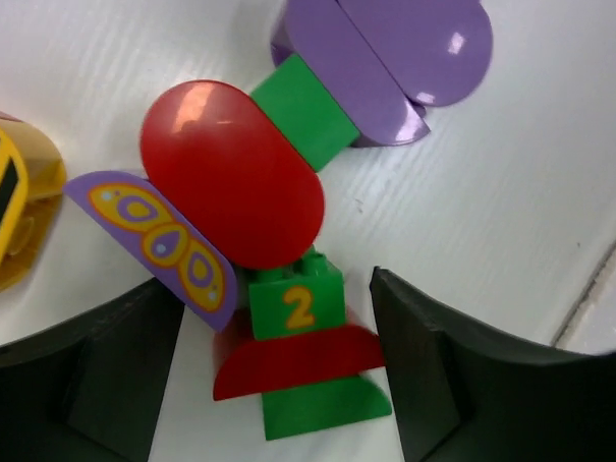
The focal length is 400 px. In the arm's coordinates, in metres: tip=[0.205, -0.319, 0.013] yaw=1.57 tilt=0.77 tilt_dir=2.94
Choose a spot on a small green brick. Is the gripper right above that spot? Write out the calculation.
Small green brick: at (295, 101)
Going straight down, the gripper lands at: (276, 278)
Offset right in the image ≈ 0.003 m
Offset up in the image ≈ 0.060 m
Image right, in the arm's axes = (cos(yaw), sin(yaw)) = (cos(1.57), sin(1.57)) = (0.001, 1.000)
Image up, in the arm's axes = (-sin(yaw), cos(yaw)) = (-1.000, 0.001)
Move = offset right × image right + offset up × image up = 0.003 × (0.001, 1.000) + 0.060 × (-1.000, 0.001) = (-0.060, 0.003) m
Goal = tip + move = (0.205, -0.319) + (-0.060, 0.003) = (0.145, -0.316) m
Distance to move = √((-0.060)² + 0.003²) = 0.060 m
Lined up (within 0.02 m)? 0.060 ≥ 0.02, so no
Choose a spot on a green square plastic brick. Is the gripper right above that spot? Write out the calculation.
Green square plastic brick: at (300, 410)
Going straight down, the gripper lands at: (276, 278)
Offset right in the image ≈ 0.005 m
Offset up in the image ≈ -0.041 m
Image right, in the arm's axes = (cos(yaw), sin(yaw)) = (cos(1.57), sin(1.57)) = (0.001, 1.000)
Image up, in the arm's axes = (-sin(yaw), cos(yaw)) = (-1.000, 0.001)
Move = offset right × image right + offset up × image up = 0.005 × (0.001, 1.000) + (-0.041) × (-1.000, 0.001) = (0.041, 0.005) m
Goal = tip + move = (0.205, -0.319) + (0.041, 0.005) = (0.246, -0.314) m
Distance to move = √(0.041² + 0.005²) = 0.041 m
Lined up (within 0.02 m)? 0.041 ≥ 0.02, so no
